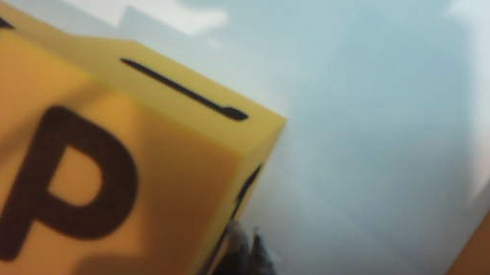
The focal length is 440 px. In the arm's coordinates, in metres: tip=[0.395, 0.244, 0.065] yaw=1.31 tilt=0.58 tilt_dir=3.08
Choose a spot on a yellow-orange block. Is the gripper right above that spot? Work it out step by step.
Yellow-orange block: pixel (91, 184)
Where the gripper would land: (272, 209)
Gap right in the image ≈ -0.023 m
Gap up in the image ≈ 0.017 m
Image right, in the arm's axes = (cos(yaw), sin(yaw)) = (cos(1.31), sin(1.31)) = (0.258, 0.966)
Image up, in the arm's axes = (-sin(yaw), cos(yaw)) = (-0.966, 0.258)
Move = gap right · image right + gap up · image up = -0.023 · (0.258, 0.966) + 0.017 · (-0.966, 0.258) = (-0.022, -0.018) m
Goal = tip + move = (0.395, 0.244) + (-0.022, -0.018) = (0.373, 0.226) m
Distance to move = √((-0.022)² + (-0.018)²) = 0.028 m
Lined up (within 0.02 m)? 0.028 ≥ 0.02, so no
